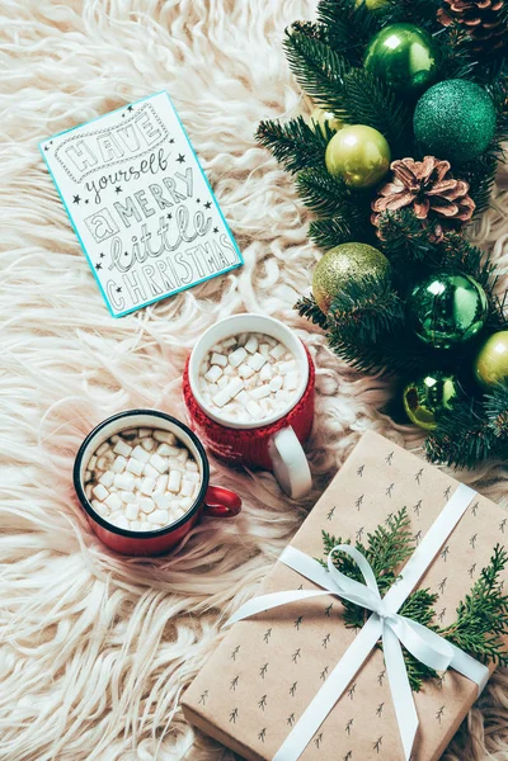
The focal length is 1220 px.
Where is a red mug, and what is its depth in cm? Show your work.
Location: (257, 434)
Edge pixels: (222, 320), (291, 496)
Apparent span = √((291 − 222)² + (496 − 320)²) = 189 px
True span ≈ 13.6 cm
Distance from the camera = focal length × true span ÷ apparent span = 1220 × 13.6 ÷ 189 = 87.8 cm
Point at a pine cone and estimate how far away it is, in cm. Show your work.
Location: (426, 194)
Edge pixels: (384, 185), (474, 206)
Apparent span = √((474 − 384)² + (206 − 185)²) = 92 px
True span ≈ 6.6 cm
Distance from the camera = focal length × true span ÷ apparent span = 1220 × 6.6 ÷ 92 = 87.5 cm
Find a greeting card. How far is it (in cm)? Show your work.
Location: (141, 204)
Edge pixels: (100, 118), (179, 288)
Apparent span = √((179 − 100)² + (288 − 118)²) = 187 px
True span ≈ 15.1 cm
Distance from the camera = focal length × true span ÷ apparent span = 1220 × 15.1 ÷ 187 = 98.5 cm
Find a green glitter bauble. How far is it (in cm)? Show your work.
Location: (455, 121)
Edge pixels: (422, 145), (489, 95)
Apparent span = √((489 − 422)² + (145 − 95)²) = 84 px
True span ≈ 5.8 cm
Distance from the camera = focal length × true span ÷ apparent span = 1220 × 5.8 ÷ 84 = 84.2 cm
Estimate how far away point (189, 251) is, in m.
0.972
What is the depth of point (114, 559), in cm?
89.4
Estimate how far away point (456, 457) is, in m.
0.867
